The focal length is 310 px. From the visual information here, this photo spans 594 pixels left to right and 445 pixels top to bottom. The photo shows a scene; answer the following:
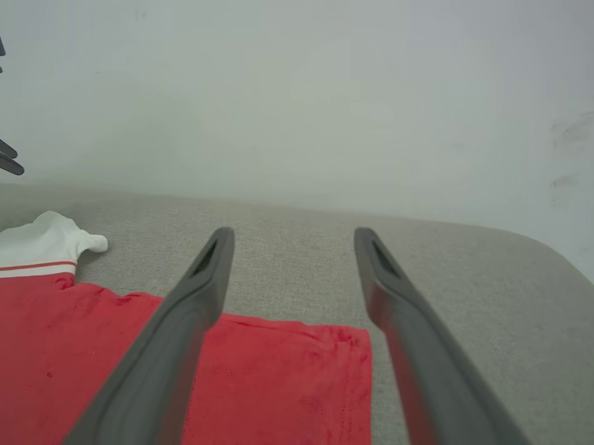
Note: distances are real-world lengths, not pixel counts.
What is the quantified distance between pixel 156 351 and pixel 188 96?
1.833 feet

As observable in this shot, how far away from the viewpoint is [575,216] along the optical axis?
1.828ft

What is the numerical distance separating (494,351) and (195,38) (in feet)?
1.88

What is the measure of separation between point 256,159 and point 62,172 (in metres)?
0.45

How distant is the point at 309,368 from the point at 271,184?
1.373ft

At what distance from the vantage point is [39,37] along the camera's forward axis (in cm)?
51.1

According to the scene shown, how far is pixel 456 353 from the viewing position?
6.5cm

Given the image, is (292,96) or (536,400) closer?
(536,400)

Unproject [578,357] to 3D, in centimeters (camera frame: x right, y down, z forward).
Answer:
(23.6, 11.4, 25.2)

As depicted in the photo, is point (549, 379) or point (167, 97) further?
point (167, 97)

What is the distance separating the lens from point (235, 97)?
523mm

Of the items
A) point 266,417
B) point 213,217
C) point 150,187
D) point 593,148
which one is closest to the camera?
point 266,417

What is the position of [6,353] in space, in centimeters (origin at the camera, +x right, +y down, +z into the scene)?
(-22.0, 10.0, 21.7)

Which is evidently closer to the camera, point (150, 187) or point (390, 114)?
point (390, 114)

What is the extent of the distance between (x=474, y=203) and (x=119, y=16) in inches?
27.47

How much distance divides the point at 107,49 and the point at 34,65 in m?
0.17

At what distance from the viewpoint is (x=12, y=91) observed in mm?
571

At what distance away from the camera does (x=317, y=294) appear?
287mm

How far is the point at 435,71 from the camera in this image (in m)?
0.47

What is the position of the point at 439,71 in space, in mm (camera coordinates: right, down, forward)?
(218, -233, 468)

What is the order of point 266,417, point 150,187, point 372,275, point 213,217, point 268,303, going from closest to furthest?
point 372,275 → point 266,417 → point 268,303 → point 213,217 → point 150,187

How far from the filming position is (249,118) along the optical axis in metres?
0.54

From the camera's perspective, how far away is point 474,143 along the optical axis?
0.52 m
